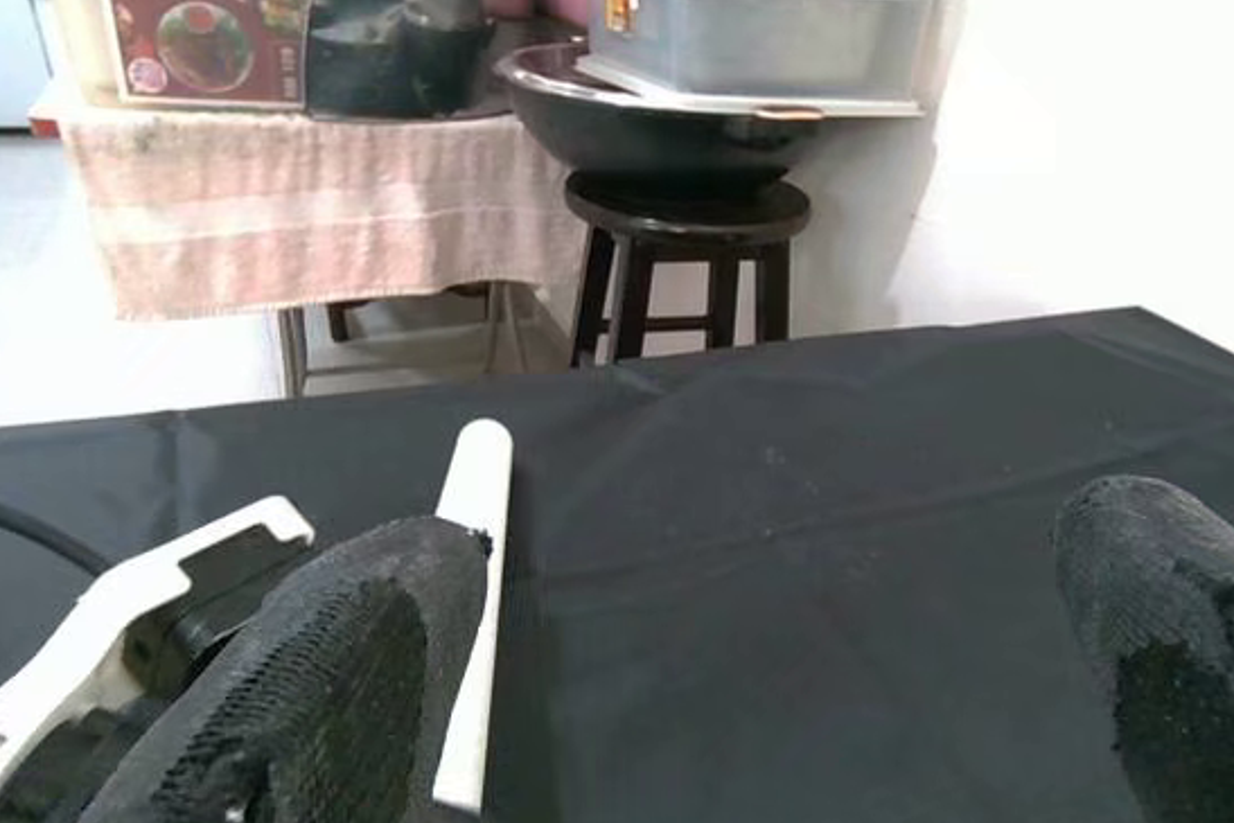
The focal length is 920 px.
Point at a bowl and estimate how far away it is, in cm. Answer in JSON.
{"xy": [601, 129], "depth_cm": 81.8}
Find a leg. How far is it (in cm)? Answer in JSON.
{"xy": [601, 244], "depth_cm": 89.8}
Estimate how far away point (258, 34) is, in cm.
91.0
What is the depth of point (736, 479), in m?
0.466
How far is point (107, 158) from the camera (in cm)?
89.7
